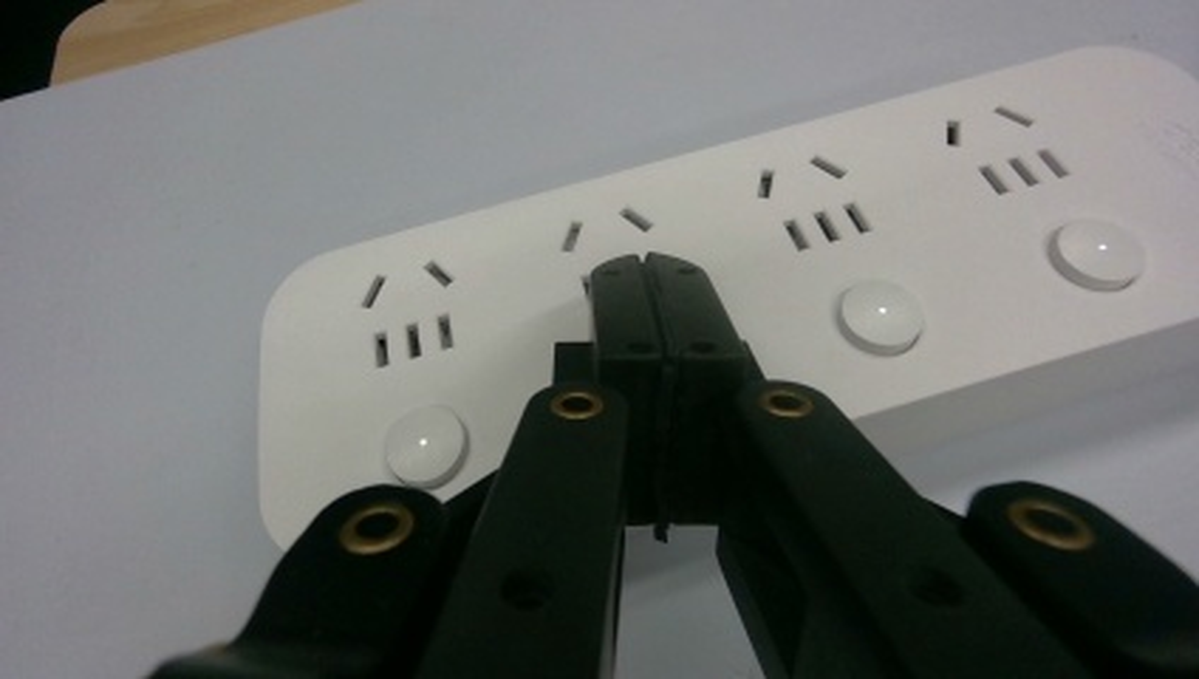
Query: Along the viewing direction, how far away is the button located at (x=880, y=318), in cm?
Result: Around 10.9 centimeters.
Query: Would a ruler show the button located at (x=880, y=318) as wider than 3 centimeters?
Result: No.
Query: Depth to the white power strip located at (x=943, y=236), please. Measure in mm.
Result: Around 118 millimeters.
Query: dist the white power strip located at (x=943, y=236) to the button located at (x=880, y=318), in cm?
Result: Around 2.5 centimeters.
